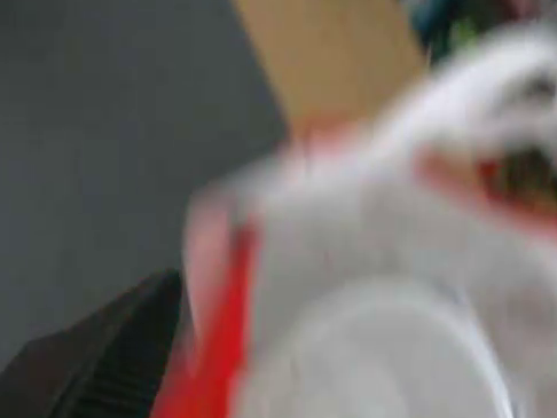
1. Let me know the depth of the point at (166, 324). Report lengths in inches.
4.6 inches
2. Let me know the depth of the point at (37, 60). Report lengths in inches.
19.3 inches
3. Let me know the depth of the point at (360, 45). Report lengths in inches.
27.5 inches
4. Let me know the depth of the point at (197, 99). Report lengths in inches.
21.7 inches
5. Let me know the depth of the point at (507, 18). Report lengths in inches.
46.5 inches
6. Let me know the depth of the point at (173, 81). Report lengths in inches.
21.5 inches
